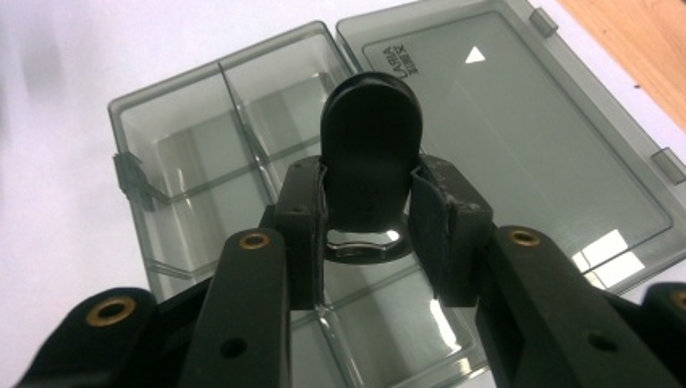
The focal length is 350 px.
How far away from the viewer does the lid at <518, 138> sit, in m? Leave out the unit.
0.211
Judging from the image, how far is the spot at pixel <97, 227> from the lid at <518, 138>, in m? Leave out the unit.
0.259
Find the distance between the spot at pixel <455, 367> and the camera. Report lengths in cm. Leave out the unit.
17.2
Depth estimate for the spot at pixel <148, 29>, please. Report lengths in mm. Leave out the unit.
267
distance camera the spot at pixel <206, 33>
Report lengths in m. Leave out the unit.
0.260
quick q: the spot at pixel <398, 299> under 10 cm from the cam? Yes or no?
No.
